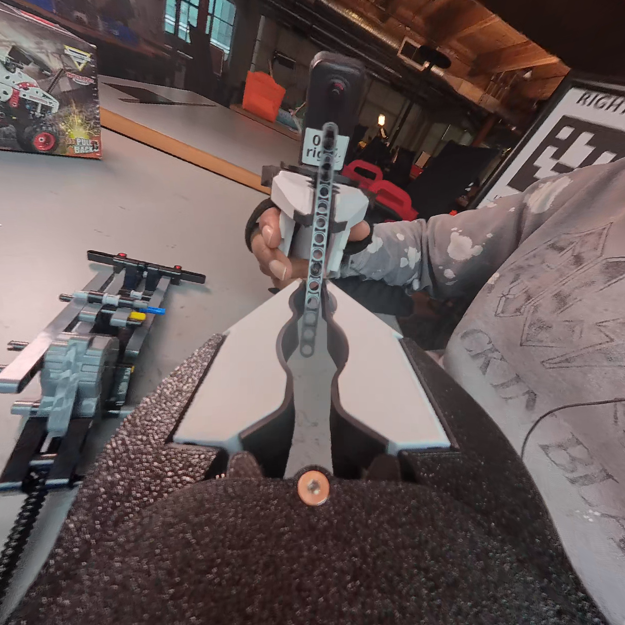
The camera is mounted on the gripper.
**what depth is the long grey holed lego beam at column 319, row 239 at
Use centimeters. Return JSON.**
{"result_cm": 13.3}

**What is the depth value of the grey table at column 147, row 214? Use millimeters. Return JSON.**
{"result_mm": 369}

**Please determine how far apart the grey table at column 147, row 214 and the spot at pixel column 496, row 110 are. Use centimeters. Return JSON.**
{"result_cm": 675.5}

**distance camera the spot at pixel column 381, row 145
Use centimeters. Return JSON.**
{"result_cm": 422.4}

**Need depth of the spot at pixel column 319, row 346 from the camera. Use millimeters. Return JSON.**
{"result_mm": 297}

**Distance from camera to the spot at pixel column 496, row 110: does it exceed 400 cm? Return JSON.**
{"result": true}

